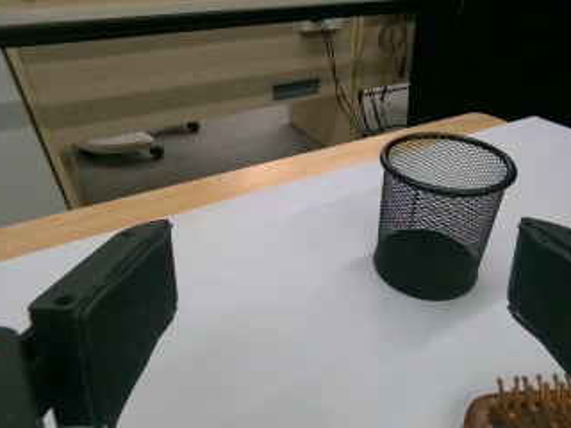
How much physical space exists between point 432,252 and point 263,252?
14.2cm

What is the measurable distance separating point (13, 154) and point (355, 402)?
1322 millimetres

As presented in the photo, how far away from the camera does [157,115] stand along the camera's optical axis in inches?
53.84

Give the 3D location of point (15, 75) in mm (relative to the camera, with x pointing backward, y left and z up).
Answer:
(-1109, 758, 388)

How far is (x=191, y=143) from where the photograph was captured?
2.029m

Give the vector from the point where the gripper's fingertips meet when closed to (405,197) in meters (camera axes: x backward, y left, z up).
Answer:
(-0.138, -0.065, 0.019)

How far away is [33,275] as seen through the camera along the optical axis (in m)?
0.320

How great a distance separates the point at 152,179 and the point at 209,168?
251 mm

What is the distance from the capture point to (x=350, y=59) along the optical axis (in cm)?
155.2

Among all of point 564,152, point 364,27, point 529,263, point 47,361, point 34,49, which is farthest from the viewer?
point 364,27

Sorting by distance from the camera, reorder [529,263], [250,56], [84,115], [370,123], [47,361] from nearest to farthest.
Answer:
[47,361] < [529,263] < [84,115] < [250,56] < [370,123]

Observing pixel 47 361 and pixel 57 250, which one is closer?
pixel 47 361

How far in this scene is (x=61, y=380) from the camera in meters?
0.063

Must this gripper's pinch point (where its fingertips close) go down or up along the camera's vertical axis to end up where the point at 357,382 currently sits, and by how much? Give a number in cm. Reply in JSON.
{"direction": "down", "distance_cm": 9.4}

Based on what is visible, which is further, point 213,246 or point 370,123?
point 370,123

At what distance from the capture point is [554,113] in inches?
39.56

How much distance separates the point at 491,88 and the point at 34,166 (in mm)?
1453

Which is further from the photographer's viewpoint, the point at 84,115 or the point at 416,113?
the point at 416,113

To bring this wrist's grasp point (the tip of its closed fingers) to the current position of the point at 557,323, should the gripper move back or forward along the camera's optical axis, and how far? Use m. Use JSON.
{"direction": "back", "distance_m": 0.034}

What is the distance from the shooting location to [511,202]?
1.283ft

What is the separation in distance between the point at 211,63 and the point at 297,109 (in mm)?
792

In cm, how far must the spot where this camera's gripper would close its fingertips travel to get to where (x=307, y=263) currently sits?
21.4

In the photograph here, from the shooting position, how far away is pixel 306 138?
204.5 cm

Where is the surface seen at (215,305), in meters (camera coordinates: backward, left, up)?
(-0.288, 0.052, -0.068)

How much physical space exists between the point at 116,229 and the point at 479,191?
338 mm

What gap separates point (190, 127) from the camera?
2.167 m

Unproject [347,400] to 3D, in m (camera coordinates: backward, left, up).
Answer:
(-0.223, -0.036, -0.108)
